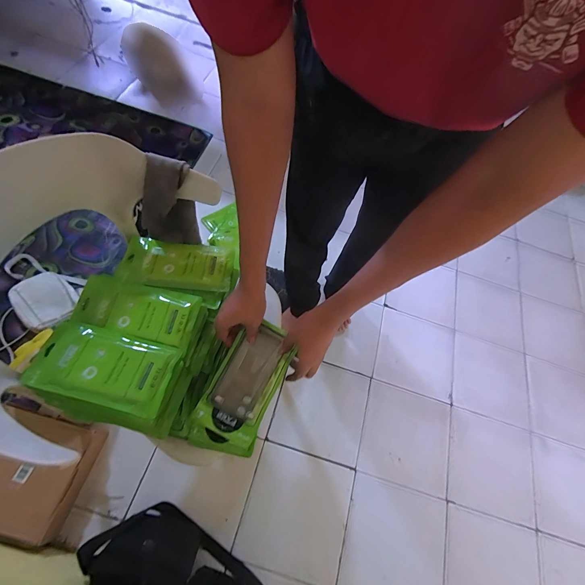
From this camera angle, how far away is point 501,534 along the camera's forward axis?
100.1cm

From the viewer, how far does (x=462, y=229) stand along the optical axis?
0.334 m

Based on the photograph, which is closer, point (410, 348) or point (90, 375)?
point (90, 375)

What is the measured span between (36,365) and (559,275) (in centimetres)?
195.5

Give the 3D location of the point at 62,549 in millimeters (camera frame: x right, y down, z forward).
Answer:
(-568, 636, 796)

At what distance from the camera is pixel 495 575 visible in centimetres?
95.2

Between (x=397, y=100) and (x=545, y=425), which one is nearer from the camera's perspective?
(x=397, y=100)

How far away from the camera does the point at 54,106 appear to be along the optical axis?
1498 mm

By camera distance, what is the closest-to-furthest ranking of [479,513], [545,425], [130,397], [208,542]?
[130,397], [208,542], [479,513], [545,425]

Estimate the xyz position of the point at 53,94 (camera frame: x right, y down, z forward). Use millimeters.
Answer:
(-1136, -941, 1530)

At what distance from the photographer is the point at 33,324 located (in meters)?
0.990

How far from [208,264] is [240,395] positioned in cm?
26.1

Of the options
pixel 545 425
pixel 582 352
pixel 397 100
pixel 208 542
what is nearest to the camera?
pixel 397 100

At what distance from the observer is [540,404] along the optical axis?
1201mm

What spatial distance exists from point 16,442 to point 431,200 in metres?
0.558

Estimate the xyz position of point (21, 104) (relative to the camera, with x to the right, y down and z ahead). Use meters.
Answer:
(-1.245, -0.864, 1.478)

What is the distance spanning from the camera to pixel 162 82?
68.87 inches

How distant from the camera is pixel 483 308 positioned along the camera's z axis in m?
1.349

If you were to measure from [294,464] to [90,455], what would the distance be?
1.884ft

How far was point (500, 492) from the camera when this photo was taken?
1.048 meters

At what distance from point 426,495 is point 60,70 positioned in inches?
96.34

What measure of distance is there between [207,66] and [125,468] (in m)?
1.964
